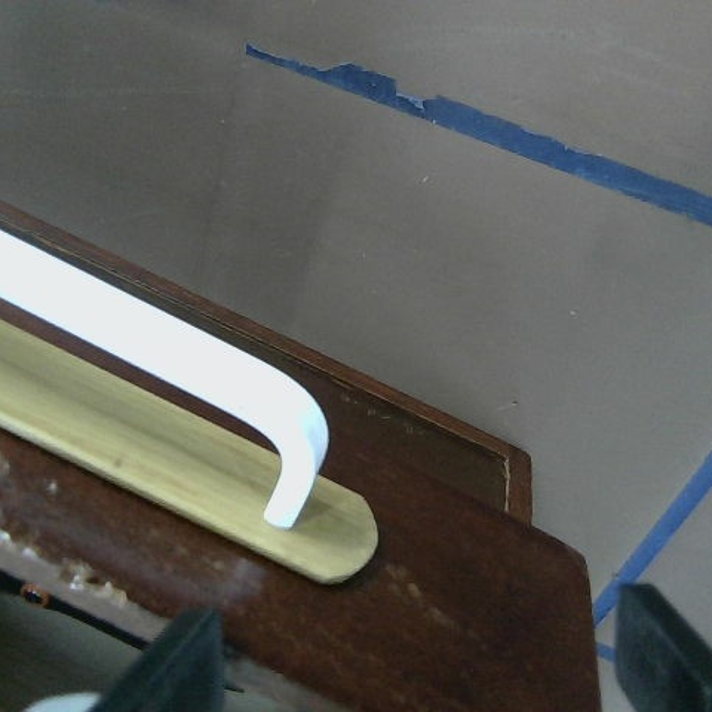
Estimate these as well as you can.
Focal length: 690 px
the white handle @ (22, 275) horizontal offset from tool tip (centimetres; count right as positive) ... -7.8
